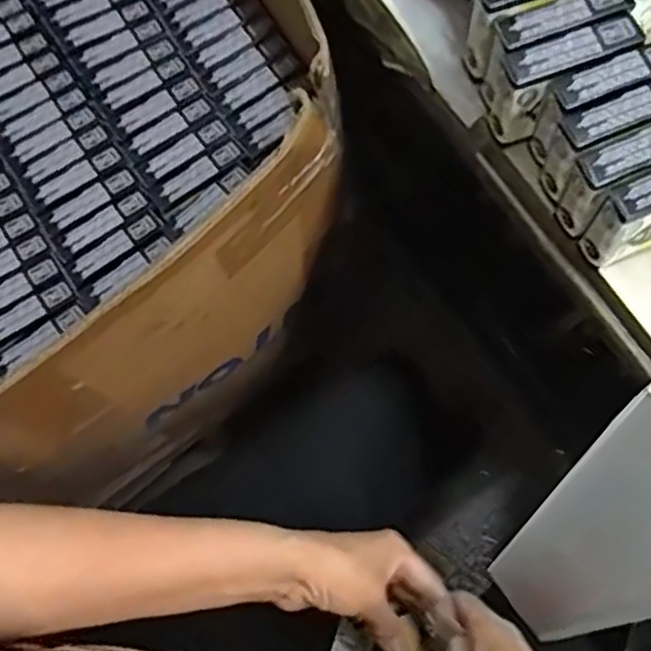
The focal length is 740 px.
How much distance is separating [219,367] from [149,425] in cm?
9.2

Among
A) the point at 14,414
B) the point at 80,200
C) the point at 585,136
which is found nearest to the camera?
the point at 585,136

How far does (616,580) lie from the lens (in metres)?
0.407

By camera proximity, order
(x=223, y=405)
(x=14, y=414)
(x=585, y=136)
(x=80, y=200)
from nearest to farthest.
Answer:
1. (x=585, y=136)
2. (x=14, y=414)
3. (x=80, y=200)
4. (x=223, y=405)

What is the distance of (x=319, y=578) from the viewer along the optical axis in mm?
442

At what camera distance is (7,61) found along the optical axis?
57.7cm

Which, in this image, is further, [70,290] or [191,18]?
[191,18]

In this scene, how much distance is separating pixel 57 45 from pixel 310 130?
0.217 m

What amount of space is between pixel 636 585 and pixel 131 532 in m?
0.293

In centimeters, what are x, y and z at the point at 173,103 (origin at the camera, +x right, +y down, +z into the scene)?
(-10.6, -15.5, 55.3)

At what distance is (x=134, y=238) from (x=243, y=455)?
227 mm

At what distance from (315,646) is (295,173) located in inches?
14.46

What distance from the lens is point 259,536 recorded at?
0.447m

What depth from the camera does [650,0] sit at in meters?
0.454

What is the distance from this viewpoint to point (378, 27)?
0.472 metres

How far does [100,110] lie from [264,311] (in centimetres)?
20.1

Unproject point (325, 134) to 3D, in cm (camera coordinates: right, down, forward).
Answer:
(0.1, -12.6, 51.2)

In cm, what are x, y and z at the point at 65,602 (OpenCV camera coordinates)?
(-14.2, 15.1, 40.2)

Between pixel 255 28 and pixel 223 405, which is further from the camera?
pixel 223 405

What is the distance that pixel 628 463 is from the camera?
40.1 centimetres

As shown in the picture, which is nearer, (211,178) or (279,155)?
(279,155)

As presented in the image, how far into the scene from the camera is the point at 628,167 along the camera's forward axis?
1.171 ft

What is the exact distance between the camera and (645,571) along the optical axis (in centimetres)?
39.6
